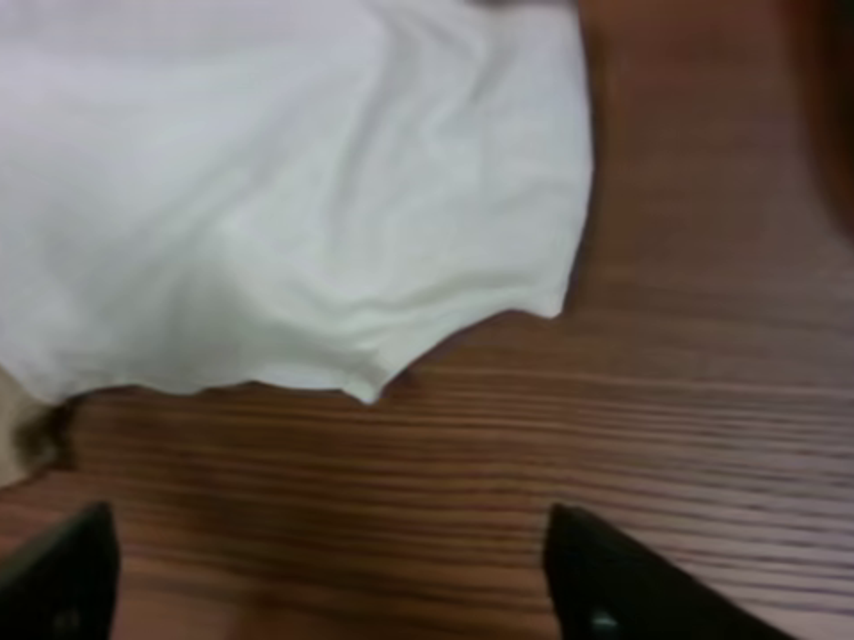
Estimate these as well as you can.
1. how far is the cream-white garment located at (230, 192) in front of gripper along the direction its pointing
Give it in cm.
The cream-white garment located at (230, 192): 20.9 centimeters.
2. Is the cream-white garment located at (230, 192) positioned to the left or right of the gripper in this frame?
For the cream-white garment located at (230, 192), it's left.
